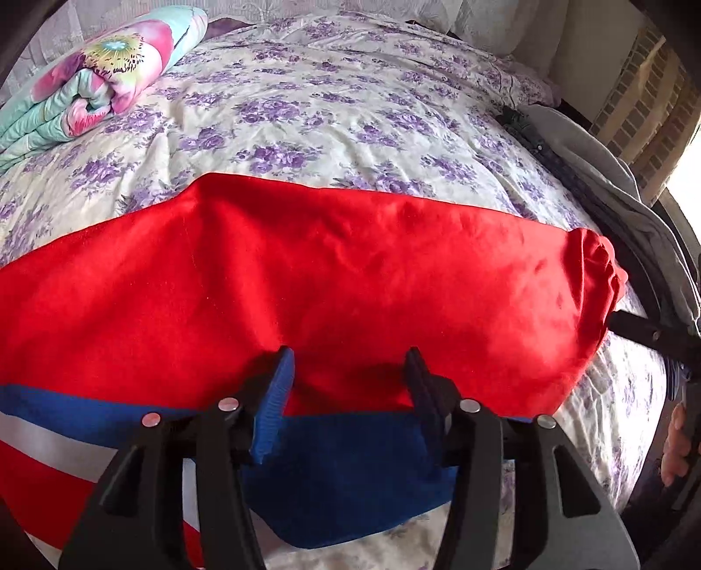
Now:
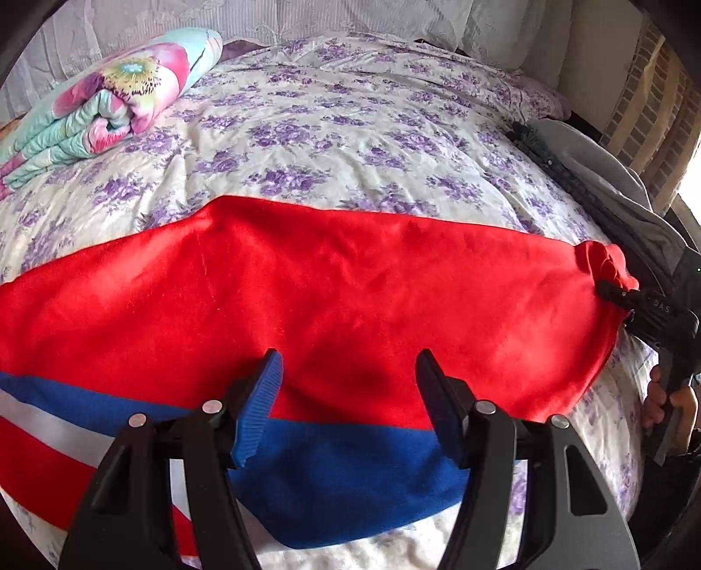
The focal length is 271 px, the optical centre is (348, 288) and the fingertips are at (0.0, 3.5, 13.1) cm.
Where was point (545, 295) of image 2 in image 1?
[540, 281]
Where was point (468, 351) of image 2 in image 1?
[468, 338]
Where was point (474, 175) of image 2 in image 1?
[466, 156]
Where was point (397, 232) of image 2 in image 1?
[393, 212]
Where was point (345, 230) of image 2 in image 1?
[339, 209]
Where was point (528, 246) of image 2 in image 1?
[523, 230]
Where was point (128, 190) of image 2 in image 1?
[108, 171]
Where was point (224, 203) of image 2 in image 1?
[211, 181]
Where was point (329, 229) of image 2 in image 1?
[323, 208]
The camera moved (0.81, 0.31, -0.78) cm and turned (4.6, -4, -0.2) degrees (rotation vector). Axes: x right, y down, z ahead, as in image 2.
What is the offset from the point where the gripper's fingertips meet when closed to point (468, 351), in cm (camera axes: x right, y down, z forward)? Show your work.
Match in image 1: (468, 338)
Lens distortion: small
With the camera's turn undone = (468, 338) rotated by (-4.6, 4, 0.2) degrees = (494, 364)
Parallax in x = 494 - 468 = 26 px
Pixels from centre = 494 - 348 = 146 px
Depth = (focal length * move right - pixels from centre * move ahead) / parallax = (271 * 0.81 - 146 * (-0.78)) / 26 = (219.51 - (-113.88)) / 26 = 333.39 / 26 = 12.8 cm
Right of the camera ~ 6.2 cm
Down from the camera ~ 3.3 cm
From the fingertips = (right, down, depth) - fingertips = (6.2, 3.3, 12.8) - (0.0, 3.5, 13.1) = (6.2, -0.2, -0.3) cm
Between the fingers? no
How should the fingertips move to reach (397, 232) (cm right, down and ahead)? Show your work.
Match in image 1: (393, 212)
Lens distortion: small
With the camera's turn undone = (393, 212) rotated by (-4.6, 4, 0.2) degrees = (412, 234)
Parallax in x = 412 - 397 = 15 px
Pixels from centre = 412 - 348 = 64 px
Depth = (focal length * move right - pixels from centre * move ahead) / parallax = (271 * 0.81 - 64 * (-0.78)) / 15 = (219.51 - (-49.92)) / 15 = 269.43 / 15 = 18.0 cm
Right of the camera = (x - centre x) * depth / focal length = (397 - 348) * 18.0 / 271 = 3.3 cm
Down from the camera = (y - centre y) * depth / focal length = (232 - 288) * 18.0 / 271 = -3.7 cm
From the fingertips = (right, down, depth) - fingertips = (3.3, -3.7, 18.0) - (0.0, 3.5, 13.1) = (3.3, -7.2, 4.9) cm
Between the fingers? no
